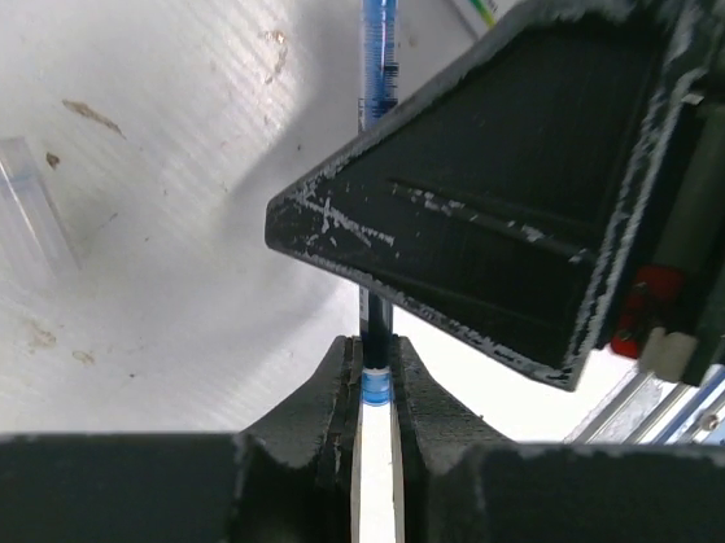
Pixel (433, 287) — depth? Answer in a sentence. From the lens, pixel (433, 287) is about 107 mm away.
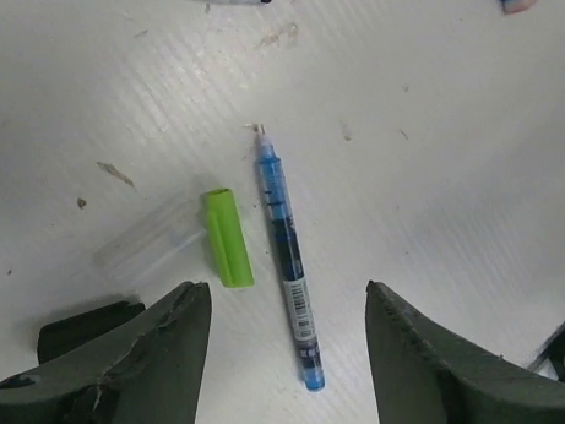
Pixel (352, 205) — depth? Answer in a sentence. From the lens, pixel (352, 205) is about 219 mm away.
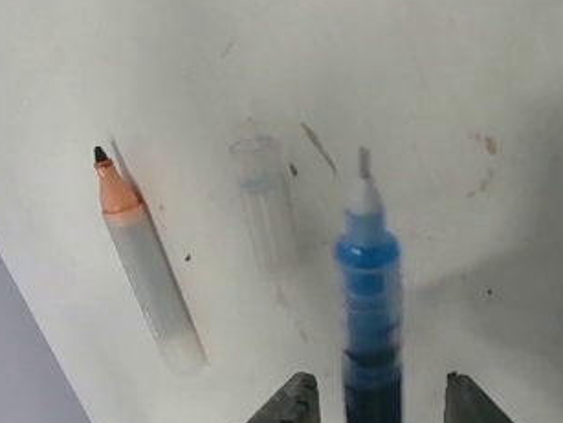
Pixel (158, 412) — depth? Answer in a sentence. From the lens, pixel (158, 412) is about 443 mm away.
